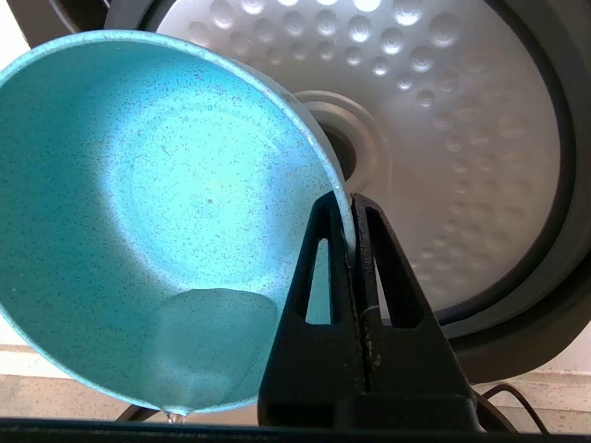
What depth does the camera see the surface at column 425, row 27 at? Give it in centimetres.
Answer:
Close to 15.1 centimetres.
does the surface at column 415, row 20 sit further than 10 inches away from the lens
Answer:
No.
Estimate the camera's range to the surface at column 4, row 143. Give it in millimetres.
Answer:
That's 117 millimetres.
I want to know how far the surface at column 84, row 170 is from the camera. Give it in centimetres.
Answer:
About 14.6 centimetres.
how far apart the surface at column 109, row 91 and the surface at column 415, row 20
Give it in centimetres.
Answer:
Best guess: 11.4 centimetres.
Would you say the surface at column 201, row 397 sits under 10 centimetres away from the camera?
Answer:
No.
